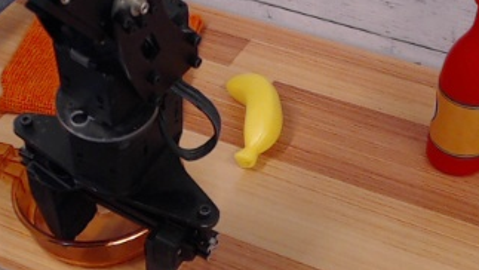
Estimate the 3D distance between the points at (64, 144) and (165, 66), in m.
0.09
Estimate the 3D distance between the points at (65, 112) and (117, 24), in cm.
6.9
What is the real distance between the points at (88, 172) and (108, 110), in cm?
5.4
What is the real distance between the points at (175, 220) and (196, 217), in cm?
0.9
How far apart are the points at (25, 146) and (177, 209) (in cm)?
8.3
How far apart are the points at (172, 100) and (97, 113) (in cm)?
4.5
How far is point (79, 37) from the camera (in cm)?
31.9
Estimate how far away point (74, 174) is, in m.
0.38
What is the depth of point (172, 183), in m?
0.38
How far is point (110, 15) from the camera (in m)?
0.28
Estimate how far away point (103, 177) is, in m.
0.37
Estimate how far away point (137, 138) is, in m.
0.34
